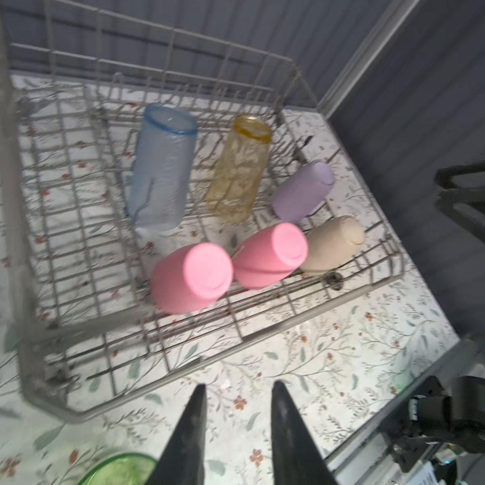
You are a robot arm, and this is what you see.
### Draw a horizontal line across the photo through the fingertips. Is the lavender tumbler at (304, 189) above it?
Yes.

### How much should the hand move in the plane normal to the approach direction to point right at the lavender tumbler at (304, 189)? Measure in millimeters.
Move 115 mm right and 49 mm down.

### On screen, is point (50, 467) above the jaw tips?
No.

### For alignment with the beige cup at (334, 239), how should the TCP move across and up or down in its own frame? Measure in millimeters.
Shift 150 mm right and 102 mm down.

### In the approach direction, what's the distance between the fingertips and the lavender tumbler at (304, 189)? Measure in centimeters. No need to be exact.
Around 40 cm to go.

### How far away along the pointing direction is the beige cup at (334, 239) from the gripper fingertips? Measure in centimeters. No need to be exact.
32 cm ahead.

